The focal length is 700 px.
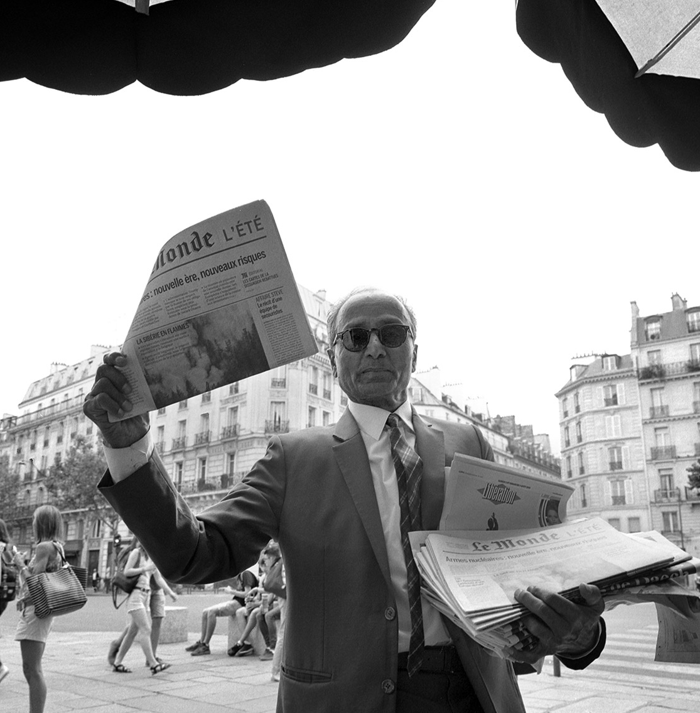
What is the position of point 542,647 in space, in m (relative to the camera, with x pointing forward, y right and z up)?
(1.24, 0.35, -0.53)

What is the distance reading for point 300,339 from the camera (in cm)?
132

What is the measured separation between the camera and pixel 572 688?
20.3ft

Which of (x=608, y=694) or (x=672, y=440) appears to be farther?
(x=672, y=440)

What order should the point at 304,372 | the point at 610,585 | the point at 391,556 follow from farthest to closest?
the point at 304,372
the point at 391,556
the point at 610,585

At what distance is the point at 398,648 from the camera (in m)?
1.43

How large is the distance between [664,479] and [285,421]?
24.9 m

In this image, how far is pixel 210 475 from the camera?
3688 cm

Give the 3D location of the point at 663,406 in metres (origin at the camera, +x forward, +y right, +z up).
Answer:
(44.77, 20.19, -3.25)

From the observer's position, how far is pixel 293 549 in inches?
62.4

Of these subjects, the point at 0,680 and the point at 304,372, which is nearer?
the point at 0,680

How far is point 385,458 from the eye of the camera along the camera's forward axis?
1689 millimetres

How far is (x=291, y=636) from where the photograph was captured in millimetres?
1506

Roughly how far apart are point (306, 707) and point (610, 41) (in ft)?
6.53

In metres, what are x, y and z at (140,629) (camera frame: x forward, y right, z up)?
(7.48, -2.30, -3.00)

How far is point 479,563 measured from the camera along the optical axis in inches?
50.8

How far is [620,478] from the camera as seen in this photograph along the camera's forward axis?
44.9 metres

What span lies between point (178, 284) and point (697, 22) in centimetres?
171

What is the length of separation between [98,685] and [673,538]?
131ft

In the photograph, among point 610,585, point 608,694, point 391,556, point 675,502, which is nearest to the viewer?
point 610,585

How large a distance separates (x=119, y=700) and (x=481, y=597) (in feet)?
19.1

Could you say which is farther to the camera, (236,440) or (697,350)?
(697,350)

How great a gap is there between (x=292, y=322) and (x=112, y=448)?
45 cm
